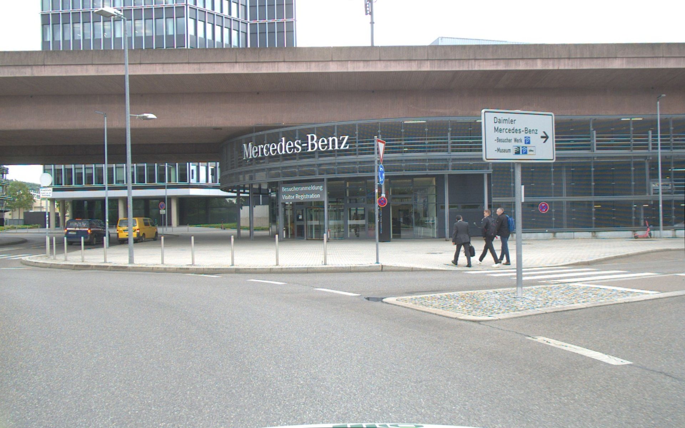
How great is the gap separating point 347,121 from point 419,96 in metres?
7.27

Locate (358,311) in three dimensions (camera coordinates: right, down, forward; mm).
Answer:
(176, 1616, 9700)

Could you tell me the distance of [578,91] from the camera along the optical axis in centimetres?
4007

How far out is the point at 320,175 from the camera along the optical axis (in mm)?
36417

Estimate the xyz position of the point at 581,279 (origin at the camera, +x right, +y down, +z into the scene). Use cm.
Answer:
(571, 161, 1408)

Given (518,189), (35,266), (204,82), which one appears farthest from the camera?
(204,82)

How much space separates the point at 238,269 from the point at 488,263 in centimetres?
806

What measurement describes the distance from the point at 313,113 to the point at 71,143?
2052 cm

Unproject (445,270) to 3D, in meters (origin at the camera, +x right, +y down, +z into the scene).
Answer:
(2.87, 1.67, 16.95)

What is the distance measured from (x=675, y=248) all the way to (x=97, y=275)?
75.6ft

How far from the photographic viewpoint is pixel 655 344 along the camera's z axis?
689 cm

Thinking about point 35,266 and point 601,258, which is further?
point 35,266

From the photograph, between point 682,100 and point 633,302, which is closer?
point 633,302

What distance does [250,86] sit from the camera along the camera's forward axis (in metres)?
39.0

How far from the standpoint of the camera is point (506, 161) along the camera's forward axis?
10.6 m

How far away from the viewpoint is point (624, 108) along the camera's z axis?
40.7m

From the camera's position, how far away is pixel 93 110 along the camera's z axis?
132 feet

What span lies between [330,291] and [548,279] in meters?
5.62

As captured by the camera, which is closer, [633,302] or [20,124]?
[633,302]

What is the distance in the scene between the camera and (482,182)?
3883 centimetres

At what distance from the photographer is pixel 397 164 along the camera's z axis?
115 ft

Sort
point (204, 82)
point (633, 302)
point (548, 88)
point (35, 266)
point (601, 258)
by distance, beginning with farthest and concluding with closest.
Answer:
point (548, 88) → point (204, 82) → point (35, 266) → point (601, 258) → point (633, 302)

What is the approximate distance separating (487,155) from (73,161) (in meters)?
57.4
